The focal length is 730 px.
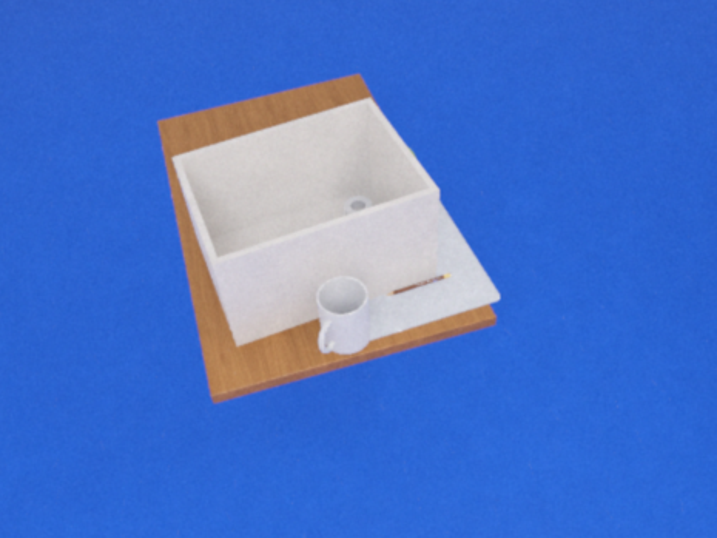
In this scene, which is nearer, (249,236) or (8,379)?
(249,236)

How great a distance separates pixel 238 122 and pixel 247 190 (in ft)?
1.272

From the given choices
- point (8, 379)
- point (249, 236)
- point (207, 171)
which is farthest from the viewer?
point (8, 379)

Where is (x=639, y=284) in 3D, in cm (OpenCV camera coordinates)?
(86.5, 4.8, 230.5)

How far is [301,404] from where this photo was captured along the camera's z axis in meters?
2.078

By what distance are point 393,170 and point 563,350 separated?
3.320ft

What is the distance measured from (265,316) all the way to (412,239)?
0.965ft

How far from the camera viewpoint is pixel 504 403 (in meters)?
2.048

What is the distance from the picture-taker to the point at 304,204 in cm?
154.4

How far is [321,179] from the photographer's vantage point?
151.5 cm

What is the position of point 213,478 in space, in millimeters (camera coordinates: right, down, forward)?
(-388, 561, 1938)

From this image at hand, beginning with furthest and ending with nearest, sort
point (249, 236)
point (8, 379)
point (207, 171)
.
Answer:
point (8, 379) → point (249, 236) → point (207, 171)

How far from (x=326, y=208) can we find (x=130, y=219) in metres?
1.337

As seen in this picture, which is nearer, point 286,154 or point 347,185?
point 286,154

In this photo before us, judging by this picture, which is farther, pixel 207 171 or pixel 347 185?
pixel 347 185

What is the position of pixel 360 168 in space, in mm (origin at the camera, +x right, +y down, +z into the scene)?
(3, -210, 1537)

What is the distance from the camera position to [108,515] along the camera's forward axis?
188.2cm

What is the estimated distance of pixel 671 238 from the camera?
2427mm

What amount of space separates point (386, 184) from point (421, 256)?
0.207 metres

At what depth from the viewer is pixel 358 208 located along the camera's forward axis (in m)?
1.542

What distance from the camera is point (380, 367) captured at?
214.9 cm

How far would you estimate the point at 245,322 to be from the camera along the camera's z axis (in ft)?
4.219

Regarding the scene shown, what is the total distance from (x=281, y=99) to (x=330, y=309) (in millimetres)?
731
